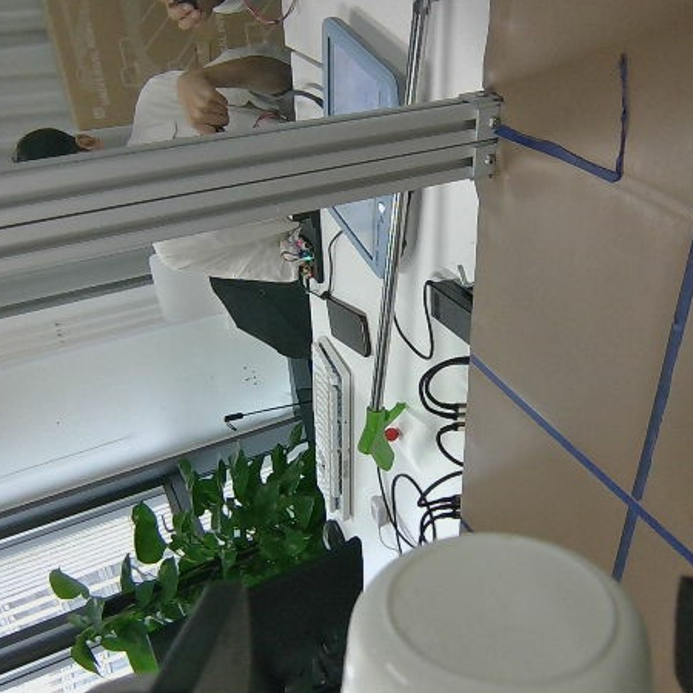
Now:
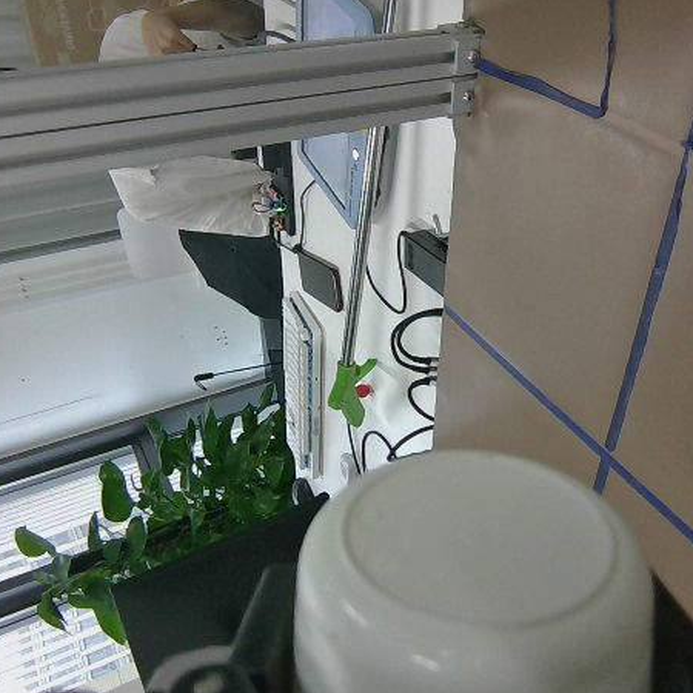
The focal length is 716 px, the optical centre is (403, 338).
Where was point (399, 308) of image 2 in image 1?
[426, 355]
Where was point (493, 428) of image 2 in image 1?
[521, 476]
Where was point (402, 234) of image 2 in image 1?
[428, 284]
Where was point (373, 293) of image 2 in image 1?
[401, 340]
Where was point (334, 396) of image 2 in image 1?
[364, 441]
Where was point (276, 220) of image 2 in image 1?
[305, 268]
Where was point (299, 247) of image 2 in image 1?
[327, 293]
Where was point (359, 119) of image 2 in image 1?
[386, 185]
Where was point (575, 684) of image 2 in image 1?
out of view
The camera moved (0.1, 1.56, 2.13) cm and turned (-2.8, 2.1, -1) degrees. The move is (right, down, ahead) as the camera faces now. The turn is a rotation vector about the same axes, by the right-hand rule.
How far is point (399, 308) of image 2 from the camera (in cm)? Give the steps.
Match in image 1: (426, 355)
Lens distortion: small
Corrected for the turn = (426, 355) rotated by (2.8, -2.1, 1) degrees = (400, 320)
Shift in y = 320 - 308 = 12 px
Pixels from centre = 320 - 338 = -18 px
Depth = (focal length * move down - pixels from centre * move ahead) / shift = (716 * 1.56 - (-18) * 2.13) / 12 = (1116.96 - (-38.34)) / 12 = 1155.3 / 12 = 96.3 cm
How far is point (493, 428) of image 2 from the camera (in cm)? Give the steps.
Match in image 1: (521, 476)
Lens distortion: small
Corrected for the turn = (521, 476) rotated by (2.8, -2.1, 1) degrees = (491, 441)
Shift in y = 441 - 428 = 13 px
Pixels from centre = 441 - 338 = 103 px
Depth = (focal length * move down - pixels from centre * move ahead) / shift = (716 * 1.56 - 103 * 2.13) / 13 = (1116.96 - 219.39) / 13 = 897.57 / 13 = 69.0 cm
